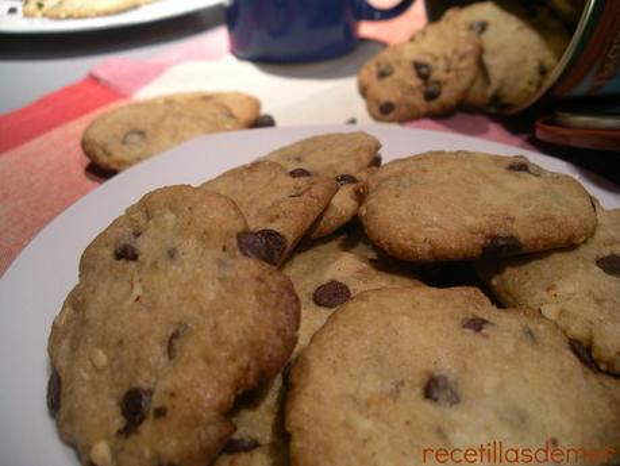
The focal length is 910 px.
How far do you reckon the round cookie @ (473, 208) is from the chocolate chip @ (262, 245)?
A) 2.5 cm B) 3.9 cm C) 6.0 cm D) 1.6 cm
C
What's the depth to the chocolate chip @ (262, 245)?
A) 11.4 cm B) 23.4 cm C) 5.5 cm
B
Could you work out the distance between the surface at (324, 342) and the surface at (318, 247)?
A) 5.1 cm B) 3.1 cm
A
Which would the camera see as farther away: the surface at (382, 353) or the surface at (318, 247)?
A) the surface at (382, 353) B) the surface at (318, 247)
B
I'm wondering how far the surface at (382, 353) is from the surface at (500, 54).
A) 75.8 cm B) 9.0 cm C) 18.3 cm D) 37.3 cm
C
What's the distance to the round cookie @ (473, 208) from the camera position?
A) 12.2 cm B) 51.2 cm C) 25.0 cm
C
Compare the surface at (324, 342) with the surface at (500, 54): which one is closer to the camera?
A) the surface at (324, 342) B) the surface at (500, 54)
A
